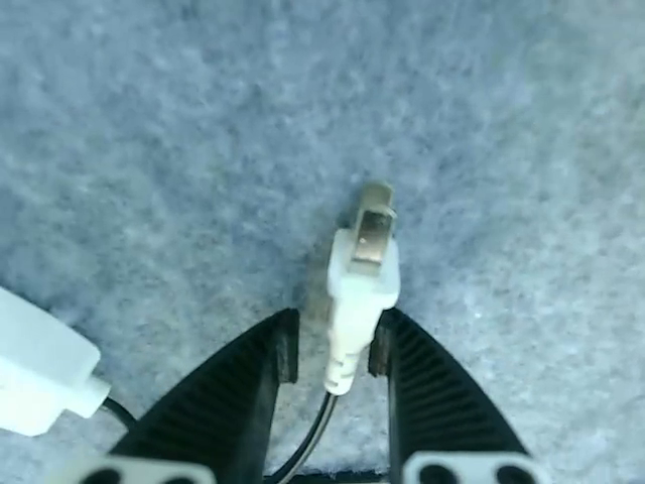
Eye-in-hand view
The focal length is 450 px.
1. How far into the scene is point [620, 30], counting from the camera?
The camera is 9.3 cm from point [620, 30].
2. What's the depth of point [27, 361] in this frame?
It's 13.1 cm away.
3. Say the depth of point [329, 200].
Estimated at 11.5 cm.
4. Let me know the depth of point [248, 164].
It's about 11.2 cm away.
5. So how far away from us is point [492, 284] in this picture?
Maybe 12.5 cm.
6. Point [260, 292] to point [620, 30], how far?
The distance is about 10.6 cm.
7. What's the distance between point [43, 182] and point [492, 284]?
12.1 cm
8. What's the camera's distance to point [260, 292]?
The camera is 13.1 cm from point [260, 292].
